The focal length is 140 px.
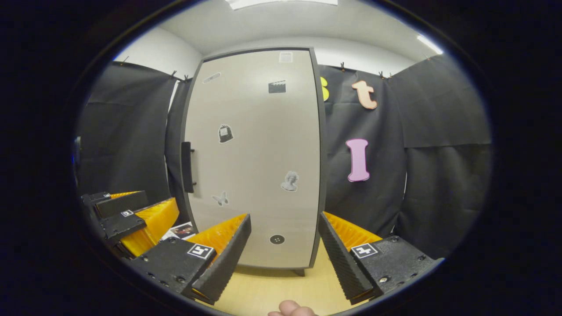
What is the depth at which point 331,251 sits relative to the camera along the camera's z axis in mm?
79

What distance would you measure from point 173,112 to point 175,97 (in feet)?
0.503

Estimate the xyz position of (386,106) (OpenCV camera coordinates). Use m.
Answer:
(0.773, -0.461, 0.756)

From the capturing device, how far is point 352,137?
813 millimetres

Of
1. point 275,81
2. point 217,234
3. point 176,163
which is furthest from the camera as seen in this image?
point 176,163

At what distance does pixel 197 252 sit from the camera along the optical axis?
0.050 m

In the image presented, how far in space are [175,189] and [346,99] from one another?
4.439ft

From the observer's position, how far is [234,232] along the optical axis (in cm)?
9.2

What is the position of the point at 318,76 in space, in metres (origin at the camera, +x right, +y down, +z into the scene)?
(0.089, -0.231, 0.274)

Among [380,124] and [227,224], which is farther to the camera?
[380,124]

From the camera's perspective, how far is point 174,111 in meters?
0.731

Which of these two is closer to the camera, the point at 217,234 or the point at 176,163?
the point at 217,234

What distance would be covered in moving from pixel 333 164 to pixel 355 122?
35.3 centimetres

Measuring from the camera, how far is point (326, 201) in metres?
0.832

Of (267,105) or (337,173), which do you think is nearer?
(267,105)

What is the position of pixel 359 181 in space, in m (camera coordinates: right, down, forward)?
(0.502, 0.145, 0.808)

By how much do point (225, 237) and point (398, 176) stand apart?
1.108 m

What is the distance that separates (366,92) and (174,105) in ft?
4.600

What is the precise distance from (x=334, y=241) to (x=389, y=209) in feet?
3.603

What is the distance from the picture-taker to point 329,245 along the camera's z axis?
86 mm

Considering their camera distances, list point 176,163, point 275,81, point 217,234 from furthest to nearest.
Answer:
point 176,163 → point 275,81 → point 217,234

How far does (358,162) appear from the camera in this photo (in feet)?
2.641

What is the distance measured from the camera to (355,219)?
82.2 cm
